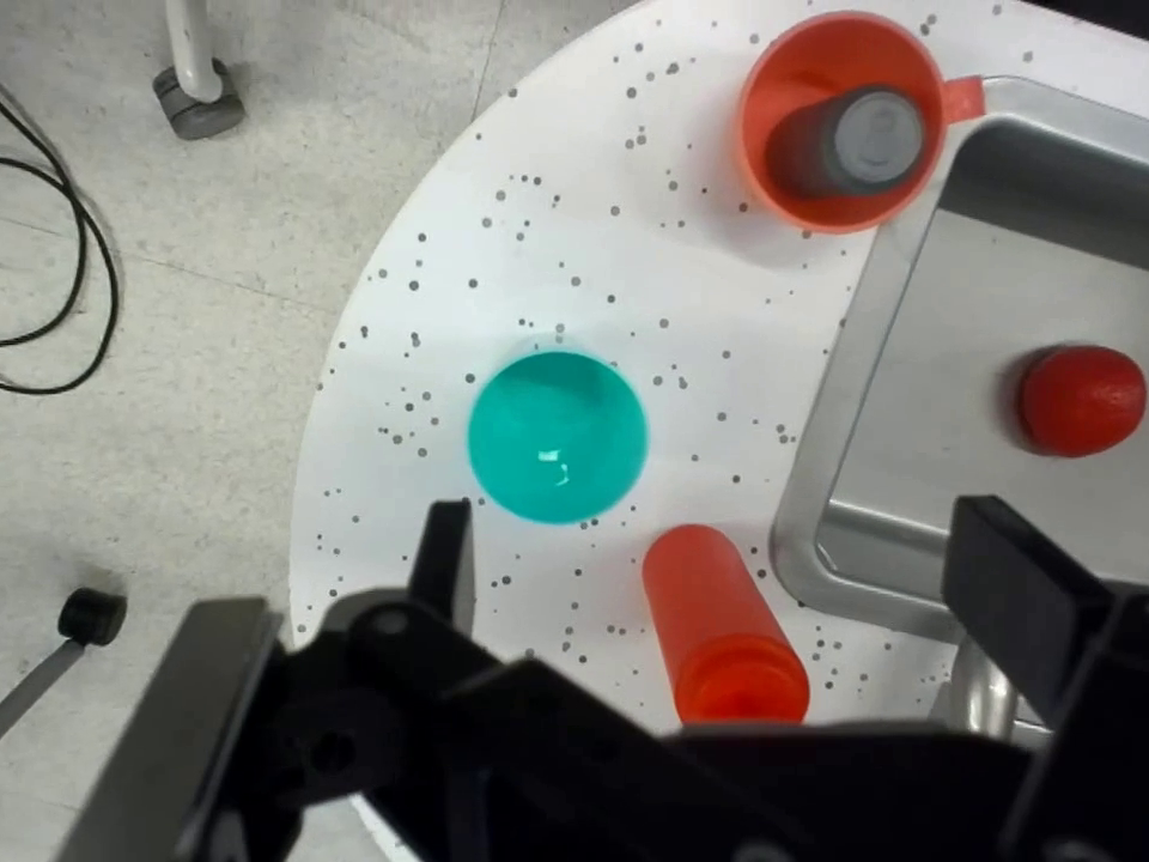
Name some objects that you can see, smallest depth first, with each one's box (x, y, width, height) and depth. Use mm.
orange cup: [643, 524, 166, 199], 221 mm
gray cylindrical object: [766, 86, 160, 113], 223 mm
teal bowl: [468, 351, 181, 172], 236 mm
orange cup: [736, 12, 249, 221], 239 mm
red tomato: [1019, 346, 128, 111], 341 mm

